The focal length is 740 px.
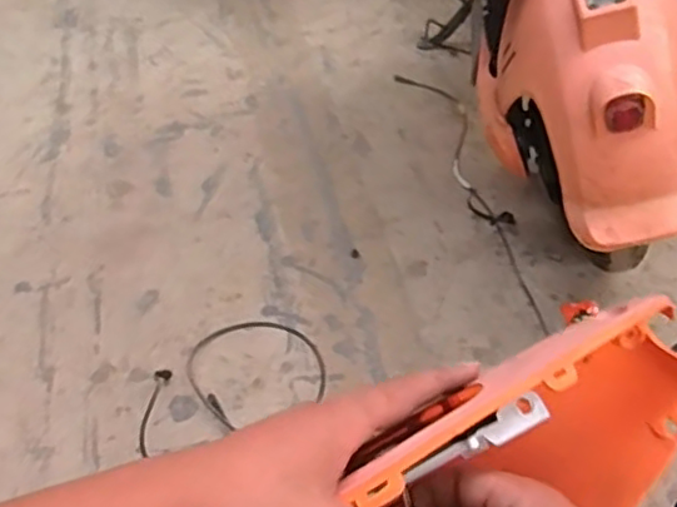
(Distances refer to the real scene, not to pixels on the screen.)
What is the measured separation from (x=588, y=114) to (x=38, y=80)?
110.4 cm

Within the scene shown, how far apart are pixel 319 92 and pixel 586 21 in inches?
27.59

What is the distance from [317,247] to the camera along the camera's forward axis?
111.7 centimetres

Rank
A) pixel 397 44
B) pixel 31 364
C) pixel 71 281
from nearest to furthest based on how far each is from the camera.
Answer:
pixel 31 364, pixel 71 281, pixel 397 44

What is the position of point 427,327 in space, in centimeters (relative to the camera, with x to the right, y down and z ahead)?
(12.0, 10.3, 100.0)

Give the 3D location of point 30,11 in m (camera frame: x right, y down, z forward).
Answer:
(-0.666, -0.515, 1.662)

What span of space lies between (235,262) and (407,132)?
401 mm

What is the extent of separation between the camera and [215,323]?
1022 millimetres

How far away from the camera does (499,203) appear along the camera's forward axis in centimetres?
115.6

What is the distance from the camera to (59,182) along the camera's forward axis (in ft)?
4.114

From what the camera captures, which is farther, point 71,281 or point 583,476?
point 71,281

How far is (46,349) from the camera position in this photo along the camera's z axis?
0.989 m

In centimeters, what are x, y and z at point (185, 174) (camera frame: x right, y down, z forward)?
(-25.4, -12.6, 125.3)

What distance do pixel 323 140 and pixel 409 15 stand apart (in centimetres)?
45.5

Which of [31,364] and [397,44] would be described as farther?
[397,44]

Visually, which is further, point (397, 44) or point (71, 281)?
point (397, 44)

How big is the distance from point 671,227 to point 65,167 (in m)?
0.956

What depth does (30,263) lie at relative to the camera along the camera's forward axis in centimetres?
111.2

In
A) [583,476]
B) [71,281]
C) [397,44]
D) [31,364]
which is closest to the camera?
[583,476]

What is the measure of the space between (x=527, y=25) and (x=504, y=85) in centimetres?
8.5

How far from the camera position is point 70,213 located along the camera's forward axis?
1199 millimetres

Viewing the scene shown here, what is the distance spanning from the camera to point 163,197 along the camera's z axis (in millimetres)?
1219

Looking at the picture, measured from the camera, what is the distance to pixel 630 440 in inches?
14.99
